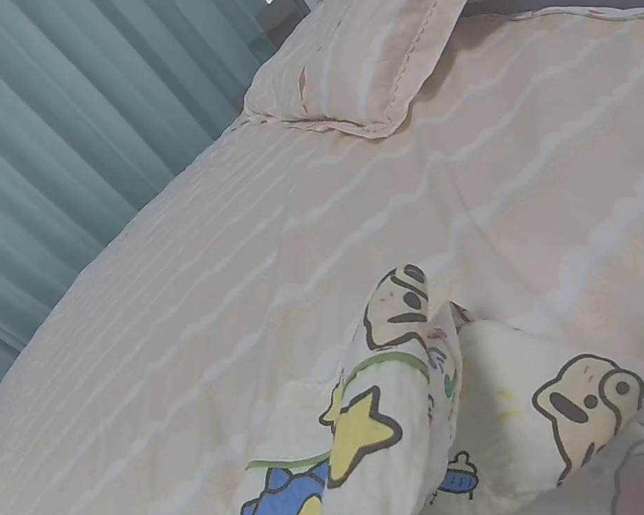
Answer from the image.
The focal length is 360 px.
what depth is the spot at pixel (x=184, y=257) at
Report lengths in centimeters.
49.2 cm
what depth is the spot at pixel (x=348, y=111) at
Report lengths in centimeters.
44.6 cm
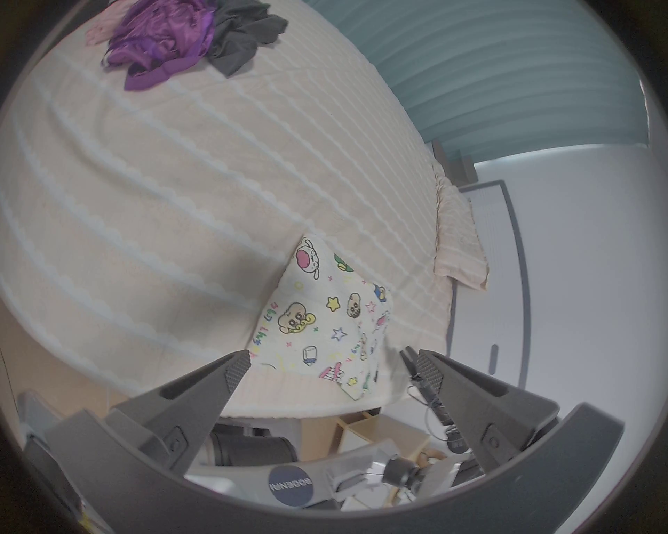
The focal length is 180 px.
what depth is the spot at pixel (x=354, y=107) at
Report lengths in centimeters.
44.6 cm
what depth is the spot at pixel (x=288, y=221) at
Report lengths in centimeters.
28.0 cm
